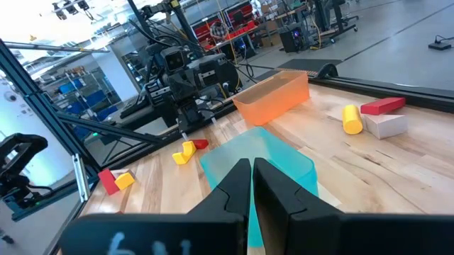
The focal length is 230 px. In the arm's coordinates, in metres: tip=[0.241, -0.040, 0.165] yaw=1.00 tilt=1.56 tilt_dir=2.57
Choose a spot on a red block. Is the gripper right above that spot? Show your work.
Red block: pixel (388, 103)
Spot straight below the gripper: below the picture
Gap right in the picture ≈ 0.217 m
Gap up in the picture ≈ 0.275 m
Picture right, in the arm's axes = (cos(yaw), sin(yaw)) = (cos(1.00), sin(1.00)) = (0.540, 0.841)
Picture up, in the arm's axes = (-sin(yaw), cos(yaw)) = (-0.841, 0.540)
Move = gap right × picture right + gap up × picture up = 0.217 × (0.540, 0.841) + 0.275 × (-0.841, 0.540) = (-0.114, 0.331) m
Goal = tip + move = (0.241, -0.040) + (-0.114, 0.331) = (0.127, 0.291) m
Distance to move = √((-0.114)² + 0.331²) = 0.350 m
Lined up (within 0.02 m)? 0.350 ≥ 0.02, so no
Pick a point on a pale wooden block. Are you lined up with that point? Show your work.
Pale wooden block: pixel (386, 126)
Spot straight below the gripper: below the picture
Gap right in the picture ≈ 0.185 m
Gap up in the picture ≈ 0.232 m
Picture right, in the arm's axes = (cos(yaw), sin(yaw)) = (cos(1.00), sin(1.00)) = (0.540, 0.841)
Picture up, in the arm's axes = (-sin(yaw), cos(yaw)) = (-0.841, 0.540)
Move = gap right × picture right + gap up × picture up = 0.185 × (0.540, 0.841) + 0.232 × (-0.841, 0.540) = (-0.095, 0.281) m
Goal = tip + move = (0.241, -0.040) + (-0.095, 0.281) = (0.146, 0.241) m
Distance to move = √((-0.095)² + 0.281²) = 0.297 m
Lined up (within 0.02 m)? 0.297 ≥ 0.02, so no
